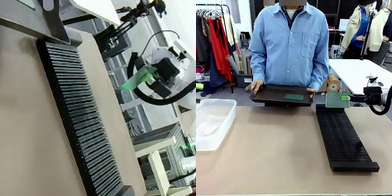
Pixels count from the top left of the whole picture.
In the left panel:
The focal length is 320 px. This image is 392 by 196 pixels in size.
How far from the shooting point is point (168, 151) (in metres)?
2.781

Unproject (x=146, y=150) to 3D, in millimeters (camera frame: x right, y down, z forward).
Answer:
(329, 347, 2150)

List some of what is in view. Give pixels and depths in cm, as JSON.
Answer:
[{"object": "rack", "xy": [84, 129], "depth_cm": 78.3}]

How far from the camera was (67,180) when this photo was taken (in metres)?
0.671

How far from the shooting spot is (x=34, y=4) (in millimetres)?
720

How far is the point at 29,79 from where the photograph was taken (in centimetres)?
67.6

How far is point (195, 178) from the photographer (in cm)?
282.6

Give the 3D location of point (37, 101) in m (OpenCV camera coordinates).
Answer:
(-0.127, 0.007, 0.673)

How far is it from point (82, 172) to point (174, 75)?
0.347 meters

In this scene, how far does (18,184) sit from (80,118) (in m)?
0.294

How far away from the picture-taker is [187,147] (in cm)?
300.0

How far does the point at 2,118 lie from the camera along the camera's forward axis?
54.6cm

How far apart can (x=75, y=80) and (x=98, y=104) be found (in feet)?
0.532

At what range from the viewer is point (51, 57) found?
0.759 metres
